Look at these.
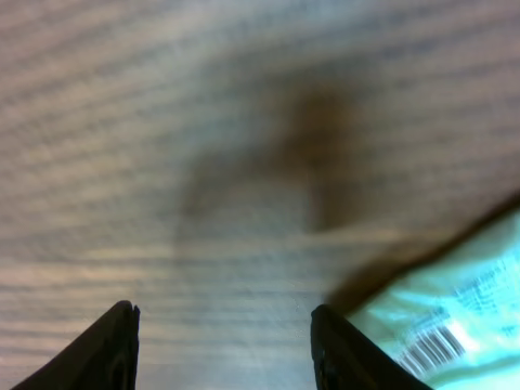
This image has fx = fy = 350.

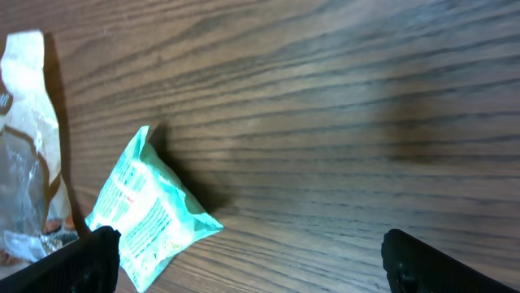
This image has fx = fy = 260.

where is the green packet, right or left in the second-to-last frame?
Right
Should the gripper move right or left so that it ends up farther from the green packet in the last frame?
Right
